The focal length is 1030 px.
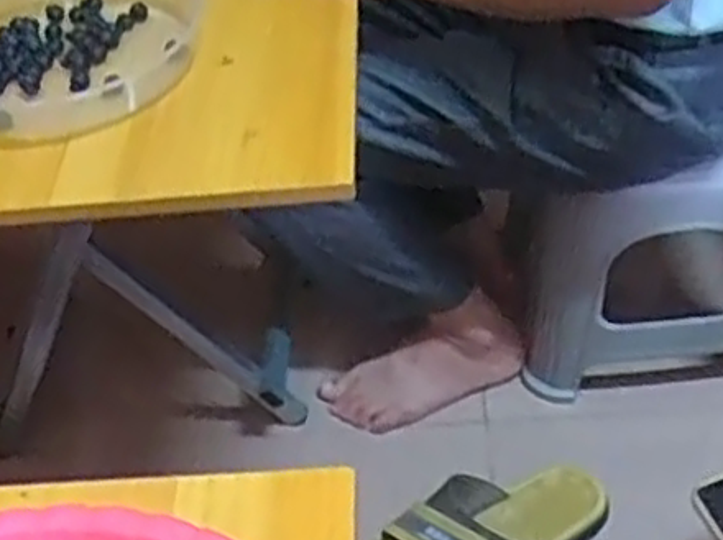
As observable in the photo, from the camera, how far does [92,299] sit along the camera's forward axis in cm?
117.3

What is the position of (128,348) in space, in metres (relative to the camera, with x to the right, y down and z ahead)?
(-0.274, 0.093, 1.213)

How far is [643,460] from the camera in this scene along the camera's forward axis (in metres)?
1.20

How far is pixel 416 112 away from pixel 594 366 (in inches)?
16.08

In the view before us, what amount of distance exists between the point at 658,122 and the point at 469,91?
6.40 inches

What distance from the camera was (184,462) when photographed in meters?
1.26

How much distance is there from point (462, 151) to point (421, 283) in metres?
0.21

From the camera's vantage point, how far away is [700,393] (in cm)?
115.8

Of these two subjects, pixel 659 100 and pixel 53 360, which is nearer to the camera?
pixel 659 100

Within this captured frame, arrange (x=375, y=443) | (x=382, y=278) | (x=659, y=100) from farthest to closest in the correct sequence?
(x=375, y=443) → (x=382, y=278) → (x=659, y=100)

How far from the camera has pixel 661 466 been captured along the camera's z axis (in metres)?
1.20

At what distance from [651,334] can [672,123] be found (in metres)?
0.32

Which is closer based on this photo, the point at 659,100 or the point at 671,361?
the point at 659,100

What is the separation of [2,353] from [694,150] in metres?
0.80

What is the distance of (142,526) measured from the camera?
1.352 feet

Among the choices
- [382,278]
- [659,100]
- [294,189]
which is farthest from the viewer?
[382,278]

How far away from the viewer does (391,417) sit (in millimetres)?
1173

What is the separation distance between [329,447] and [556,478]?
0.906 feet

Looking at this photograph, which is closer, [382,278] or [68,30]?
[68,30]

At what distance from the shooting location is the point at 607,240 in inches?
42.22

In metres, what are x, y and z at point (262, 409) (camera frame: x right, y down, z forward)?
(-0.116, 0.164, 1.205)

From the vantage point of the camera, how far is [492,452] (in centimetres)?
119.1

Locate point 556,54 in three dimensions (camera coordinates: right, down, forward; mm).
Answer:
(163, -180, 860)
